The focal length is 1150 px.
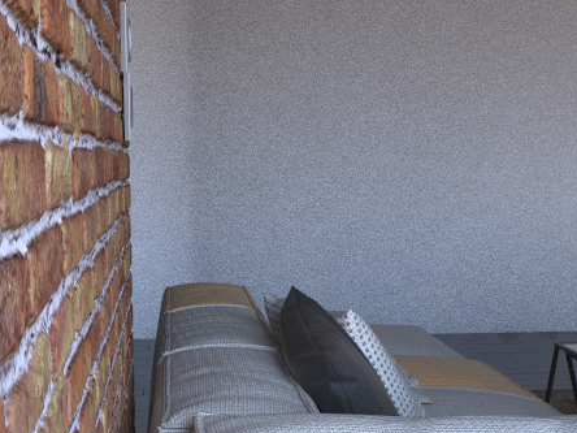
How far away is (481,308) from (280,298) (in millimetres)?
4253

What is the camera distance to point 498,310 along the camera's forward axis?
22.5 ft

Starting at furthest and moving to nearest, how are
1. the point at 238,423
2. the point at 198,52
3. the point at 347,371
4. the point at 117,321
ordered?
the point at 198,52 > the point at 347,371 > the point at 117,321 > the point at 238,423

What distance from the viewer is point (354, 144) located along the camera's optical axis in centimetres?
672

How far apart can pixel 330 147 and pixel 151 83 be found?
108 cm

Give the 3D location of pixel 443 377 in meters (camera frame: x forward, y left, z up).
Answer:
(3.32, -0.45, -0.47)

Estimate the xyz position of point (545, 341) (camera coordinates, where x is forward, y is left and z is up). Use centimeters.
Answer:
(653, -147, -71)

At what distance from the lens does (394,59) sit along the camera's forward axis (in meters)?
6.72

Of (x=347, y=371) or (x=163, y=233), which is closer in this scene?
(x=347, y=371)

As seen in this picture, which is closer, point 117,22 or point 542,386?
point 117,22

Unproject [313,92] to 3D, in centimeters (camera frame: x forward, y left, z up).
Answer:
(669, -15, 70)

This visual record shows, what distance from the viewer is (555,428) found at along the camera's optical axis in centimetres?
165

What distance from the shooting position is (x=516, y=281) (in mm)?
6863

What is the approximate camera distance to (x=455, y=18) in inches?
266

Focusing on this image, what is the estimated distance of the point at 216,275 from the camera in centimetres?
668

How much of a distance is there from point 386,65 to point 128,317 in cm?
462

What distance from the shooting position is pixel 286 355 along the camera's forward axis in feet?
7.40

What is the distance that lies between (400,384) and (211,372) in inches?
20.6

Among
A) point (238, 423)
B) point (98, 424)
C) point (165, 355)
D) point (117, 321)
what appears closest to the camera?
point (98, 424)

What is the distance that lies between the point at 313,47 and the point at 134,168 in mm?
1232

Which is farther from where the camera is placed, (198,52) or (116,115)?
(198,52)

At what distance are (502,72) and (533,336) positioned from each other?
155cm

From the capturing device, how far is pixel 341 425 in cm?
160
